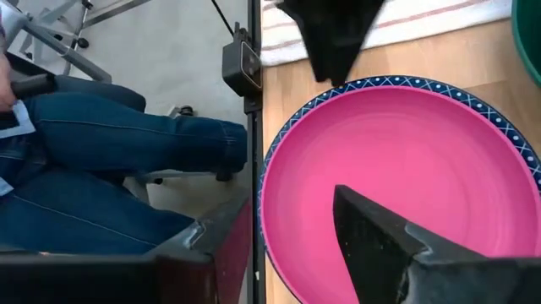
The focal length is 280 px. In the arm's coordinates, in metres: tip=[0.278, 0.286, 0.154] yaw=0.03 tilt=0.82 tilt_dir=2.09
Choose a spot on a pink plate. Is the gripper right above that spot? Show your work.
Pink plate: at (397, 169)
Where the gripper would land: (360, 224)
Error right in the image: about 0.035 m
Error up in the image: about 0.045 m
Image right, in the arm's axes = (cos(yaw), sin(yaw)) = (cos(0.03), sin(0.03)) = (1.000, 0.030)
Image up, in the arm's axes = (-sin(yaw), cos(yaw)) = (-0.030, 1.000)
Move = error right * image right + error up * image up = 0.035 * (1.000, 0.030) + 0.045 * (-0.030, 1.000) = (0.034, 0.046) m
New position = tip + move = (0.278, 0.286) + (0.034, 0.046) = (0.312, 0.332) m
Distance to move = sqrt(0.034^2 + 0.046^2) = 0.057 m
Lined up (within 0.02 m)? 0.057 >= 0.02, so no
